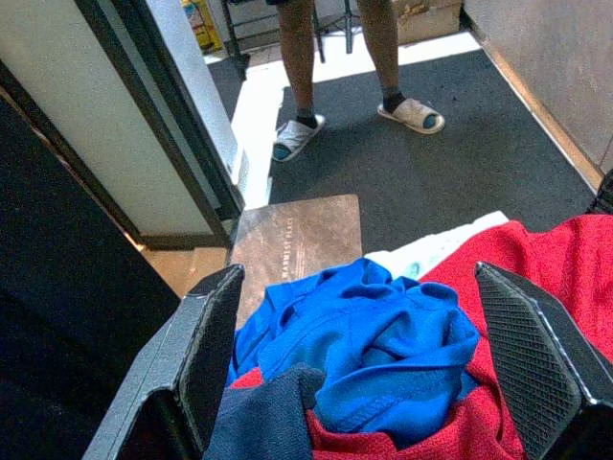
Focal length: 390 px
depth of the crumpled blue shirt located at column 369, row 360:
0.16m
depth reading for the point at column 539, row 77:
1.12m
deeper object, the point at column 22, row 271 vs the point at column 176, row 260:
the point at column 176, row 260
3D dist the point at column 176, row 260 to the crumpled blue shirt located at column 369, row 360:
0.98m
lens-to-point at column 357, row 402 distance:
0.15m
